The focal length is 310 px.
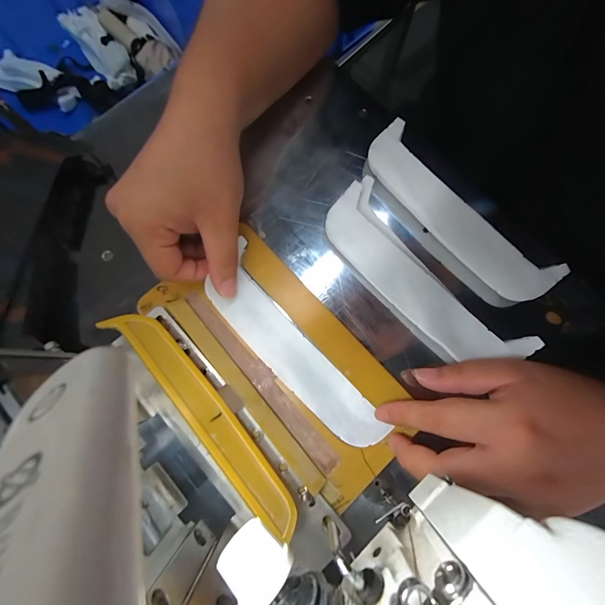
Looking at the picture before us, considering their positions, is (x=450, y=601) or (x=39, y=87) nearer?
(x=450, y=601)

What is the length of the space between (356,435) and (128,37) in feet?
2.621

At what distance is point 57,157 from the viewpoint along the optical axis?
10.35 inches

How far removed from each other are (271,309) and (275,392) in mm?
68

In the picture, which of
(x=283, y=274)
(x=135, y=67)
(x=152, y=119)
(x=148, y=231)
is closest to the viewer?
(x=148, y=231)

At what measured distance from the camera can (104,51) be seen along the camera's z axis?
22.26 inches

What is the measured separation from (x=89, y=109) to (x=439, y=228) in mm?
712

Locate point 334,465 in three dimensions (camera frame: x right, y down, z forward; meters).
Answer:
(0.024, 0.122, 0.230)

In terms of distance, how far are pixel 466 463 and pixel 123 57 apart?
0.796m

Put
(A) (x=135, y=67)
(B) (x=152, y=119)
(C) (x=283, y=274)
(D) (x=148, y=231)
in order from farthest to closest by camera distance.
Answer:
(A) (x=135, y=67), (B) (x=152, y=119), (C) (x=283, y=274), (D) (x=148, y=231)

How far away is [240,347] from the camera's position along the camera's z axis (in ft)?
0.815

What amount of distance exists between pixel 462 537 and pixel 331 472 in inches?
6.18

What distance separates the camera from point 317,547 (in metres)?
0.209

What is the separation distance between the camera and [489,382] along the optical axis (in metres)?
0.211

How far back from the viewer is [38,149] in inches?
10.23

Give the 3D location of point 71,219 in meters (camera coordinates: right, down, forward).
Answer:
(-0.205, -0.074, 0.273)

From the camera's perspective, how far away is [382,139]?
0.281 m

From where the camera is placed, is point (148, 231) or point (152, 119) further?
point (152, 119)

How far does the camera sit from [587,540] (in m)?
0.060

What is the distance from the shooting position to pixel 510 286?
254 millimetres

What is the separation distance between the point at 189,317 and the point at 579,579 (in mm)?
239

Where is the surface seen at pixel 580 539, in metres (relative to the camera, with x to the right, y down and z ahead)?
(0.055, 0.047, 0.061)

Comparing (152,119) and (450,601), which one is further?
(152,119)
